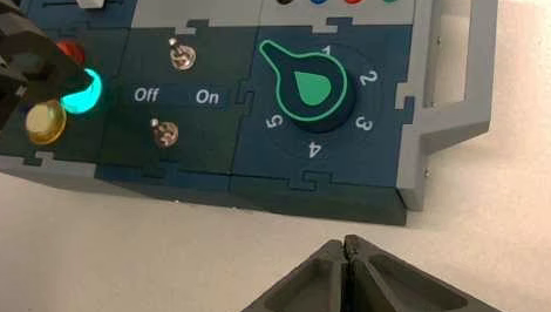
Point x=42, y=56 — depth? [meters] 0.291 m
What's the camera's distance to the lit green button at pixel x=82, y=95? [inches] 13.6 in
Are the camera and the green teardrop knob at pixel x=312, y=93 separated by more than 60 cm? no
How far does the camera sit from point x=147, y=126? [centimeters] 33.0 cm
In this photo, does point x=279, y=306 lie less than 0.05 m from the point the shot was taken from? no
